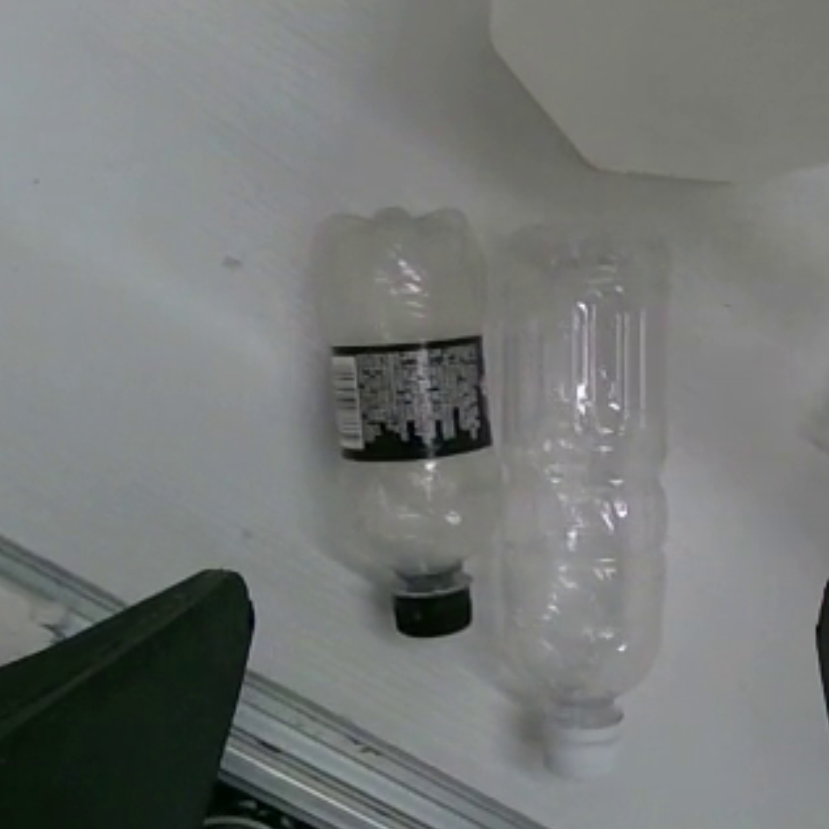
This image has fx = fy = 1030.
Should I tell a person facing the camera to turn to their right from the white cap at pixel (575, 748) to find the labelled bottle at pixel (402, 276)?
yes
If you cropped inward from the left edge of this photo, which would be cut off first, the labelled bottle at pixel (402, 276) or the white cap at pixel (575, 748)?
the labelled bottle
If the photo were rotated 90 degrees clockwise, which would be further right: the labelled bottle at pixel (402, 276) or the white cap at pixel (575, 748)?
the labelled bottle
